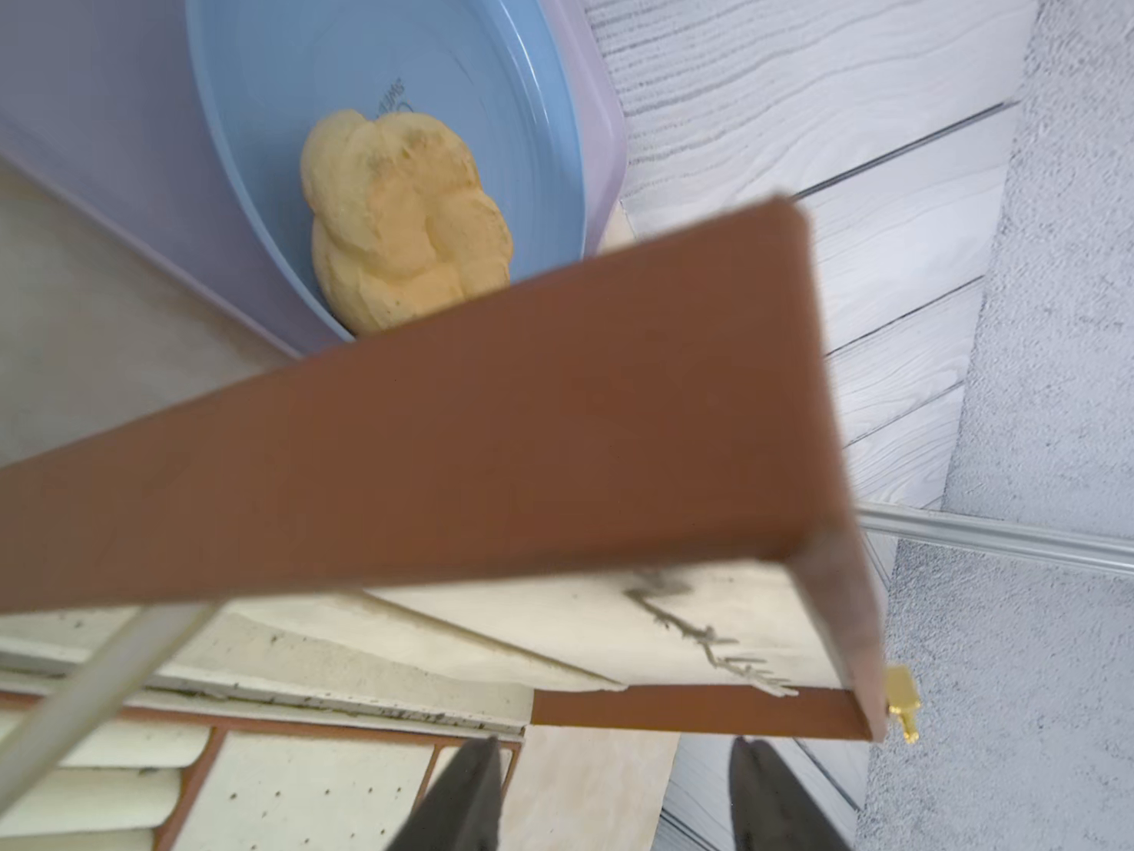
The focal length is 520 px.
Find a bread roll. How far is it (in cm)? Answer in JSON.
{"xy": [396, 228], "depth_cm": 19.3}
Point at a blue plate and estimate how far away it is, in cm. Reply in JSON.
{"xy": [358, 69], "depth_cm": 21.0}
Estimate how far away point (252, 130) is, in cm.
17.9
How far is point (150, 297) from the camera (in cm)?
16.9
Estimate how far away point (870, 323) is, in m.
0.460
